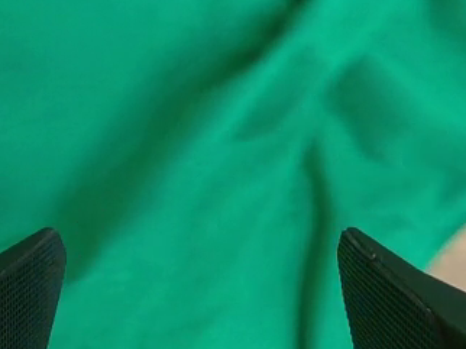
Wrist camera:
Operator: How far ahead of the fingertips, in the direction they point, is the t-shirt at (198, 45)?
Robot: About 112 millimeters.
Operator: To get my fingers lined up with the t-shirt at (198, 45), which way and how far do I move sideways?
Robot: Left 3 millimeters.
